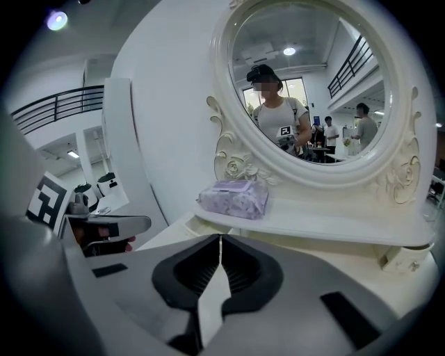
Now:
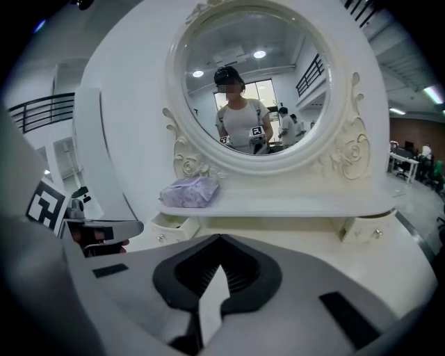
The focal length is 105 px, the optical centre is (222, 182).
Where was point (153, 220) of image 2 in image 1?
[186, 223]
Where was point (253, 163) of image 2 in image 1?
[311, 172]
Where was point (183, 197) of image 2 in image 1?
[229, 203]
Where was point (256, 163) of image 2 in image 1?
[314, 173]
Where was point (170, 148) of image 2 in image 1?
[211, 142]
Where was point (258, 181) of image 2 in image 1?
[312, 193]
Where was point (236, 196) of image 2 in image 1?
[287, 208]
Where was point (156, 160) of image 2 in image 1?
[191, 154]
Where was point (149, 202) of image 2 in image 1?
[176, 196]
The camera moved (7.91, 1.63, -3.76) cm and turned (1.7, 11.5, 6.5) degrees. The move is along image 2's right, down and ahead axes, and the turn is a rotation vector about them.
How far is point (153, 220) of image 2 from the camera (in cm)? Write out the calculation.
Same point in image 1: (186, 223)
Lens distortion: too large to triangulate
Depth: about 29.6 cm
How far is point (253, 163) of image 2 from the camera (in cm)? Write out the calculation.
Same point in image 1: (311, 172)
Lens distortion: too large to triangulate
Depth: about 27.3 cm
